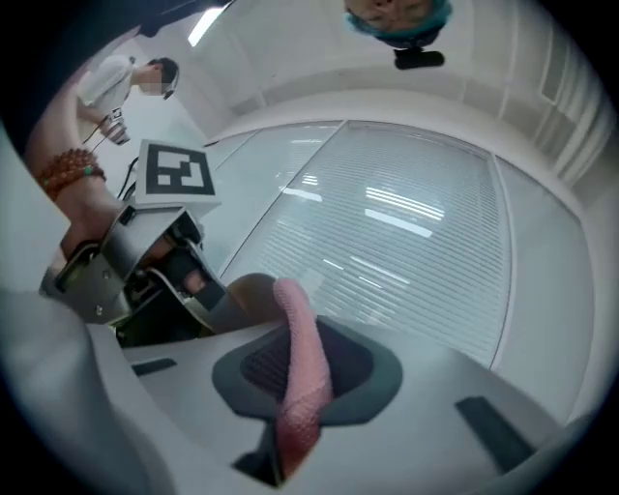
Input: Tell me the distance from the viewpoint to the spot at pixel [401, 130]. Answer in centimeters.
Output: about 71.3cm
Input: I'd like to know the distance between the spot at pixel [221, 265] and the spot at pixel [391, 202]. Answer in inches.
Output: about 30.8in
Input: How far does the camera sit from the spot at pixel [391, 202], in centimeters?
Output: about 51.3cm
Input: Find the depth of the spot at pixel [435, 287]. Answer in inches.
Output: about 13.8in
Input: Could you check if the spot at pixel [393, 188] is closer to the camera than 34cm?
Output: no
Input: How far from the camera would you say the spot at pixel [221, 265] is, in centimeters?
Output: about 62.1cm
